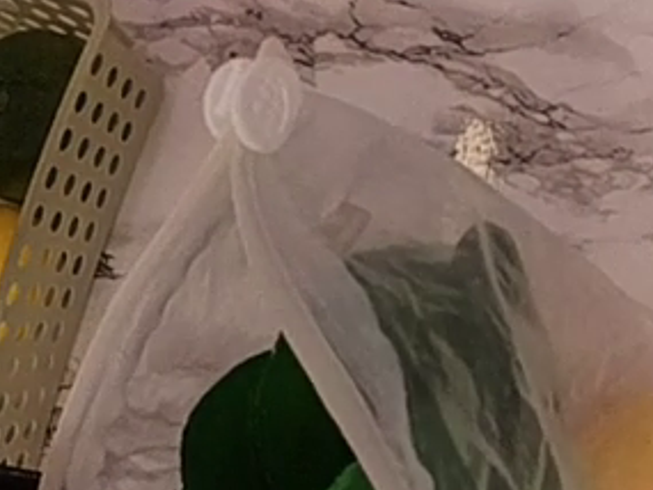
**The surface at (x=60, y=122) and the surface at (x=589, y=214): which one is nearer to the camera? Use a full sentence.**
Of the two, the surface at (x=60, y=122) and the surface at (x=589, y=214), the one nearest the camera is the surface at (x=60, y=122).

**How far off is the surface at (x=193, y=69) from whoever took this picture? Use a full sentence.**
Looking through the camera, the surface at (x=193, y=69) is about 35 cm away.

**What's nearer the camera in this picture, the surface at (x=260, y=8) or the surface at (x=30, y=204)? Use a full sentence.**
The surface at (x=260, y=8) and the surface at (x=30, y=204) differ in depth, and the closer of them is the surface at (x=30, y=204).

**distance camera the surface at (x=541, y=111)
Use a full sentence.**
The surface at (x=541, y=111) is at a depth of 32 cm.

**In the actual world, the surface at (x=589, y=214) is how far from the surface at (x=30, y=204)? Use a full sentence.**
The Euclidean distance from the surface at (x=589, y=214) to the surface at (x=30, y=204) measures 22 cm.

